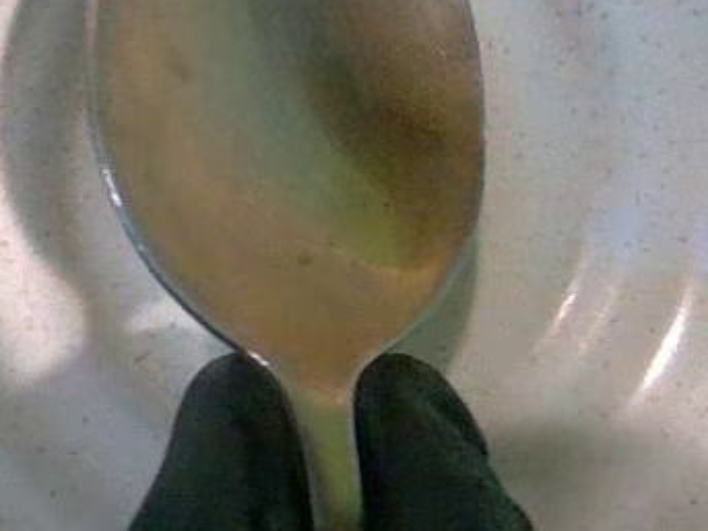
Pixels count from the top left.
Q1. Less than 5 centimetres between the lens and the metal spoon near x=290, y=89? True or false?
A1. false

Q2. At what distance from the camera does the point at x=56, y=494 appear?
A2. 10.0 centimetres

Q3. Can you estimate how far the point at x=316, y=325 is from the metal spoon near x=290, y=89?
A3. 2.7 centimetres

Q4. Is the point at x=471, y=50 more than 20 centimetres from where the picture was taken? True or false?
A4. false

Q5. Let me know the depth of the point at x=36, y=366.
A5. 10.1 centimetres

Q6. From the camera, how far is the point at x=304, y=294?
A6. 9.8 centimetres

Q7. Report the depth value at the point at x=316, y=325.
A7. 9.9 centimetres

